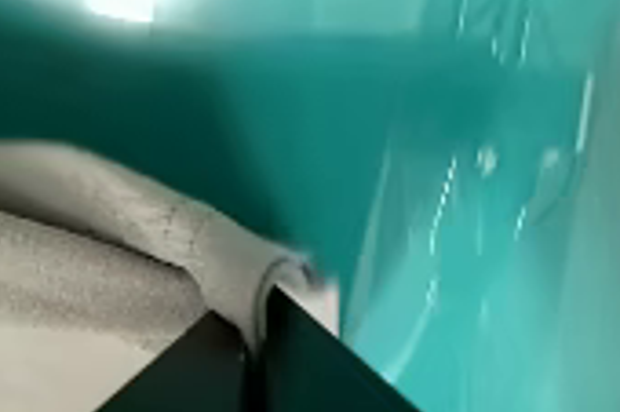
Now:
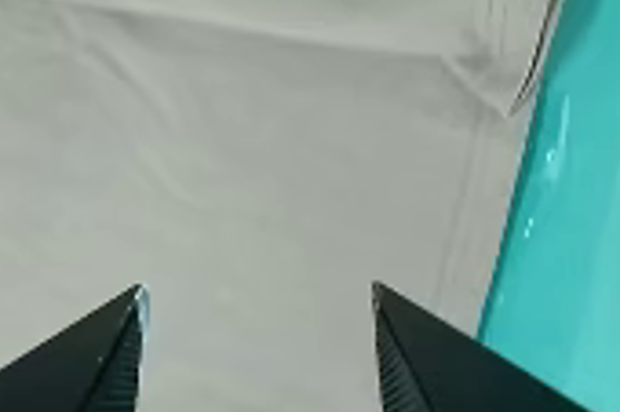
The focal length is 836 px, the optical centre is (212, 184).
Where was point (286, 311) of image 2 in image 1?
out of view
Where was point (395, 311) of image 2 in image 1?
on the gripper
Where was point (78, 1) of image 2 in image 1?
out of view
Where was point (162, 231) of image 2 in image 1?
out of view
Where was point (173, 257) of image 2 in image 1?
out of view
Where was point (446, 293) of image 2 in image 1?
out of view
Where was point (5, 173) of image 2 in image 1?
out of view
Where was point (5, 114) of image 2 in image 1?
out of view
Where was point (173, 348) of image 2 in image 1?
out of view
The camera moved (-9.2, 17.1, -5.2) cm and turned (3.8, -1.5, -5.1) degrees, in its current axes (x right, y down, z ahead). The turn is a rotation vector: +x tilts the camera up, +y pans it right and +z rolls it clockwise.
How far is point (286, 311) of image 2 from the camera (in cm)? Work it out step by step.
Same point in image 1: out of view, so can't triangulate
Estimated depth ≈ 39.2 cm
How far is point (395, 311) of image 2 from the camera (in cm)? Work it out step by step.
Same point in image 1: it moves with the camera, so can't triangulate
Estimated depth ≈ 14.9 cm
